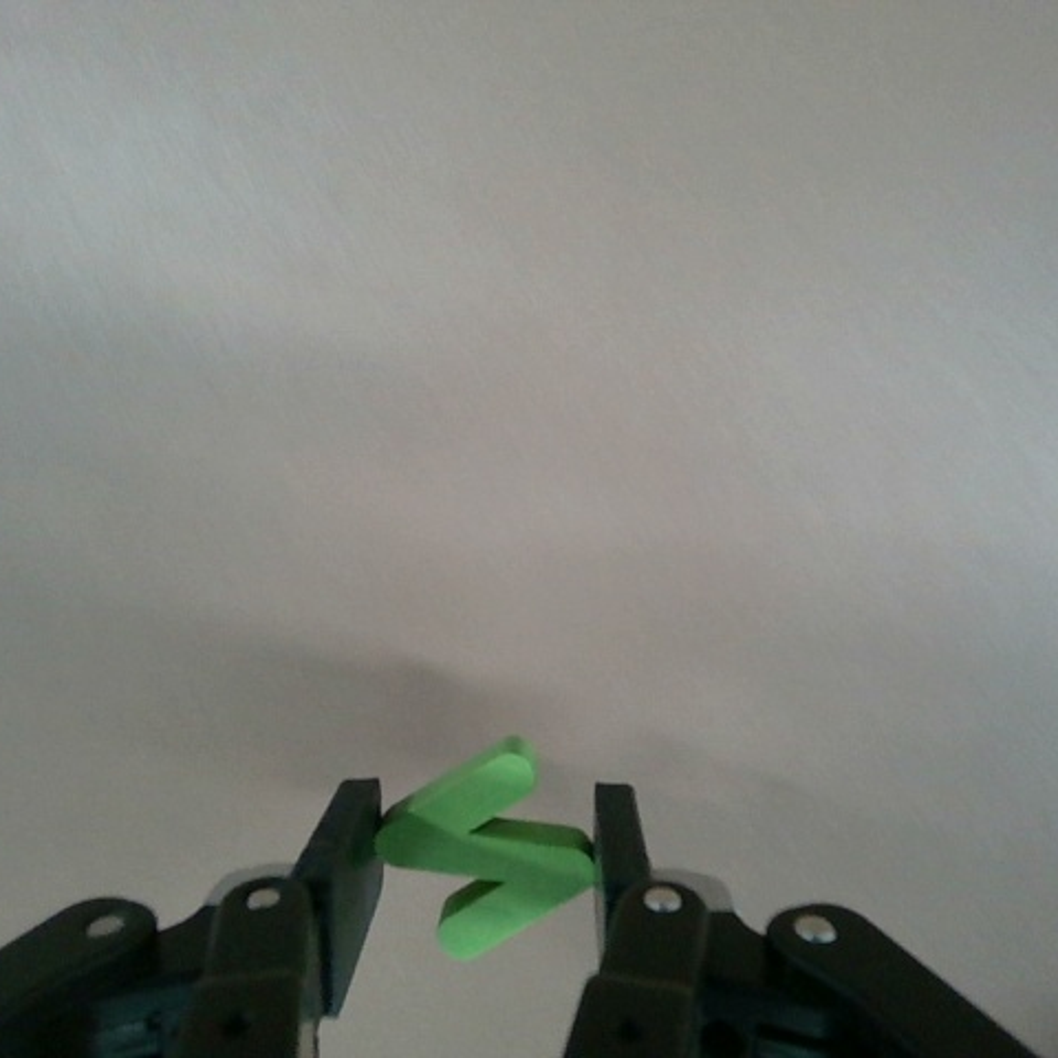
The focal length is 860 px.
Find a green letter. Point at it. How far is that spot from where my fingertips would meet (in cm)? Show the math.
Where the fingertips would meet: at (484, 861), depth ~ 16.4 cm
Green letter: at (483, 847), depth ~ 14.9 cm
Forward = object depth - fingertip depth = 14.9 - 16.4 = -1.5 cm
Right of the fingertips ~ 0.1 cm
Down from the fingertips ~ -0.8 cm
Straight-line distance = sqrt(forward**2 + right**2 + down**2) = sqrt((-1.5)**2 + 0.1**2 + (-0.8)**2) = 1.7 cm
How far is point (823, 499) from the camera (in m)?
0.196
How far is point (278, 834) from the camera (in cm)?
21.3
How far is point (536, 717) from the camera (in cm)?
20.6
